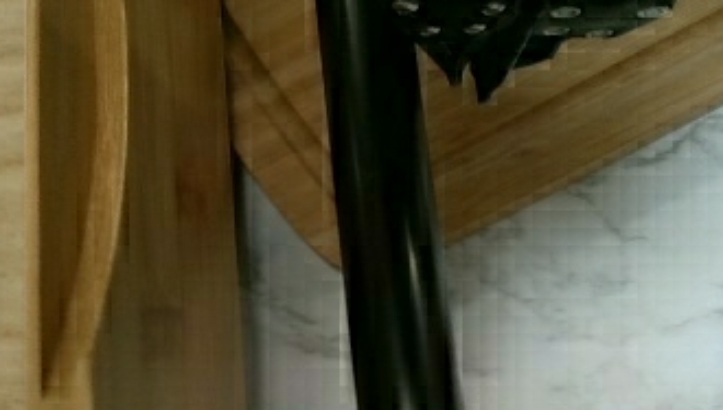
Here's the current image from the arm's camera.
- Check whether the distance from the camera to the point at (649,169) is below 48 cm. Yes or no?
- yes
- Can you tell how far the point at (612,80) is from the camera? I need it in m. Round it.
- 0.22 m
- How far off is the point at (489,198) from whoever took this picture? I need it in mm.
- 218 mm
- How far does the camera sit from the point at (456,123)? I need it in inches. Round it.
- 9 in
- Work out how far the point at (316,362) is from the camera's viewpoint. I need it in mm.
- 227 mm
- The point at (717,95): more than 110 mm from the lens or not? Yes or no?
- yes
